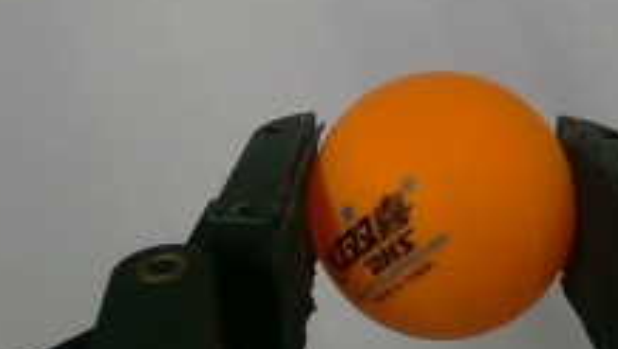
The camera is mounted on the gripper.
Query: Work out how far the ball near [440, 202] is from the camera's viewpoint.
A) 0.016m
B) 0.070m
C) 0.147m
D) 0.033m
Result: B
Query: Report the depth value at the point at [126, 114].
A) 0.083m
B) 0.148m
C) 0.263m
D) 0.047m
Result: C
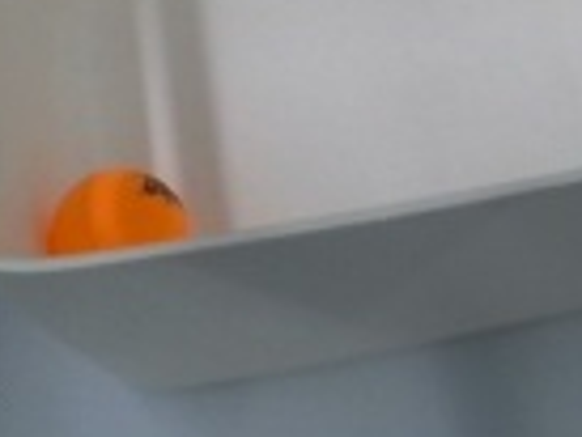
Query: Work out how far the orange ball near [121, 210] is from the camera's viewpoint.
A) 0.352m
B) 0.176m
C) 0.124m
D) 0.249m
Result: D
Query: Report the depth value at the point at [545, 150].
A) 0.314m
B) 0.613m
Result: A
